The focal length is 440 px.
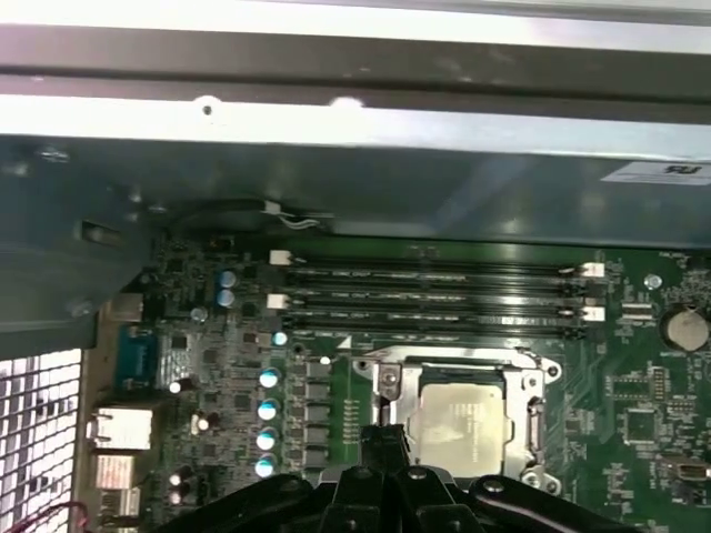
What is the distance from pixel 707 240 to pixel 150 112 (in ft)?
0.780

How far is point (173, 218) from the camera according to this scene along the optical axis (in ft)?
0.553

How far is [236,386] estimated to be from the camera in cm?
21.4

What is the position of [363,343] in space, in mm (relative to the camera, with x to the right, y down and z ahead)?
(5, 36, 217)

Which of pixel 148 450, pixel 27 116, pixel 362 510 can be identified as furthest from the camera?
pixel 148 450

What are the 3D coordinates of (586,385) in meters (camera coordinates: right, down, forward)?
(0.116, 0.057, 0.218)

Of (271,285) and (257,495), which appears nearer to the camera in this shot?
(257,495)

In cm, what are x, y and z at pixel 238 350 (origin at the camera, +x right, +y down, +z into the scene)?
(-5.6, 3.9, 21.6)

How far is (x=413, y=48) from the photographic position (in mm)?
72

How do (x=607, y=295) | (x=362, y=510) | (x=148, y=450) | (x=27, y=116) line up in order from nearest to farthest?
(x=27, y=116) → (x=362, y=510) → (x=148, y=450) → (x=607, y=295)

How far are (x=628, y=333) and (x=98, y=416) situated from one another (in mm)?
250

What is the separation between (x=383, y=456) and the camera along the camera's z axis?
0.129 m

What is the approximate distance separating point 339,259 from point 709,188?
0.475ft

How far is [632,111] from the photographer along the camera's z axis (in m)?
0.073

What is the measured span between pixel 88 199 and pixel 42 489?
10.9 cm

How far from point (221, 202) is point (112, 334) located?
0.088 metres

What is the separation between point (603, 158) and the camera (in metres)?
0.073

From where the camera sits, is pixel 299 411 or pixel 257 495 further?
pixel 299 411

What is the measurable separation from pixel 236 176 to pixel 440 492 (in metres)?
0.106

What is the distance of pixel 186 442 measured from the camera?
21.2cm

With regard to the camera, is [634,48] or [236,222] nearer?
[634,48]

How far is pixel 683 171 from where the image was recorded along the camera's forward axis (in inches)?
4.41

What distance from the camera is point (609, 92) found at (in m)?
0.072
